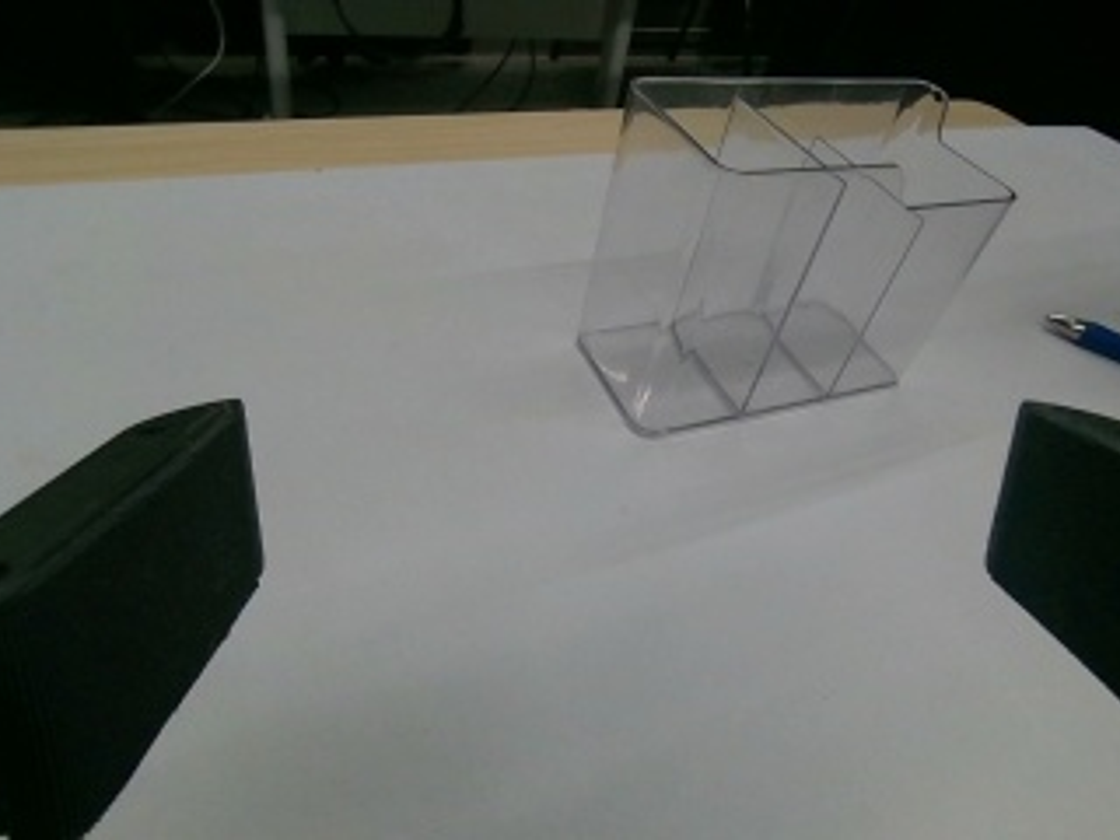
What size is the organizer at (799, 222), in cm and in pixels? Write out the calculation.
Physical size ≈ 13.3 cm
Opposite edges: (596, 255), (978, 255)
Size in pixels = 978 − 596 = 382 px
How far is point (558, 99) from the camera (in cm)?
189.3
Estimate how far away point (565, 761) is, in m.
0.182
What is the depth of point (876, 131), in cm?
28.1
